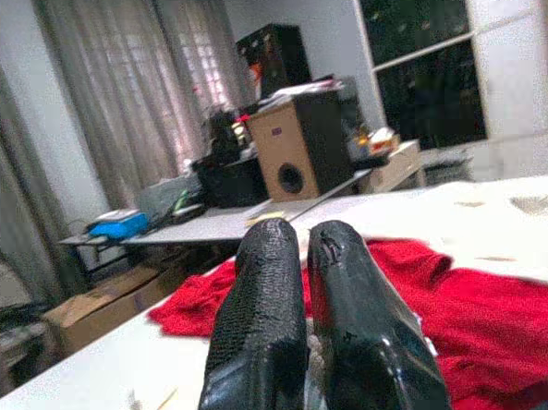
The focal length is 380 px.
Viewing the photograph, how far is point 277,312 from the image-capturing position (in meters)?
0.062

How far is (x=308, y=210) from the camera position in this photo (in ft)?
3.694

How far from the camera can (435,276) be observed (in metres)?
0.426

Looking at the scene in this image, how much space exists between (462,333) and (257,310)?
0.321 m

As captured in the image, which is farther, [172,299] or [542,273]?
[172,299]

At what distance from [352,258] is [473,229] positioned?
1.679ft

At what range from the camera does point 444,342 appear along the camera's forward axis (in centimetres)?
32.4

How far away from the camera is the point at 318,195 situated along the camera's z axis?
1.240m

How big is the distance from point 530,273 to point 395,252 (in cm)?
15.0

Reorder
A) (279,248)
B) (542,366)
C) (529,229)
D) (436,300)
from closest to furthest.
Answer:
(279,248), (542,366), (436,300), (529,229)

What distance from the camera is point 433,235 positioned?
0.515 metres

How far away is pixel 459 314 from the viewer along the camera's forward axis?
34.0cm

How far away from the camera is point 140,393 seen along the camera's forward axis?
0.412m

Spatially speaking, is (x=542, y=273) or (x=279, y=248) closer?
(x=279, y=248)

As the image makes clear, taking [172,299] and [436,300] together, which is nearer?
[436,300]

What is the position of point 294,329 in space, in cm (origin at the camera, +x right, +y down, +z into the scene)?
(0.3, 2.0, 6.1)

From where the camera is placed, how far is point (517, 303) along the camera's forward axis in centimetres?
36.2

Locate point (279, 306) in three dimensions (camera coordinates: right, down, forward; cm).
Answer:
(0.1, 1.7, 6.4)

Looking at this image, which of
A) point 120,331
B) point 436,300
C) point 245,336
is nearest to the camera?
point 245,336

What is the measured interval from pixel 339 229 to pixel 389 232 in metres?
0.483

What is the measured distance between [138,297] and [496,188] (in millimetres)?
1194

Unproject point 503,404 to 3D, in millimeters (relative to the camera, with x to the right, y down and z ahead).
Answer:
(177, 155, 287)

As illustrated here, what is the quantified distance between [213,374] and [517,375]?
1.017 ft
